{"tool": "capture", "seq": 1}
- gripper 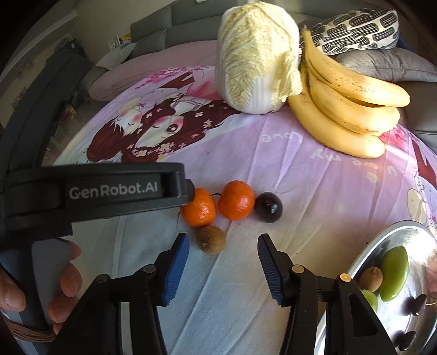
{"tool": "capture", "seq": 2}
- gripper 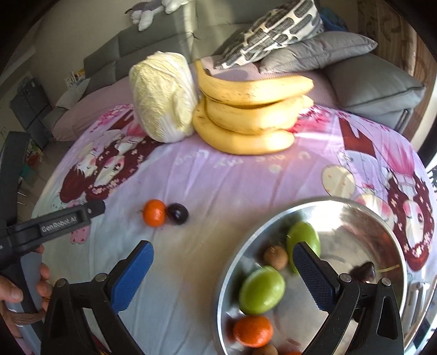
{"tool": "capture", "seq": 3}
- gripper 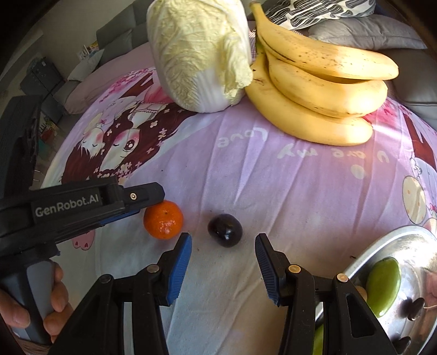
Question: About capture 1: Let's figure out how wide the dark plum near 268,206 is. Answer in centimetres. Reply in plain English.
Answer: Width-wise, the dark plum near 268,206 comes in at 2.5 cm.

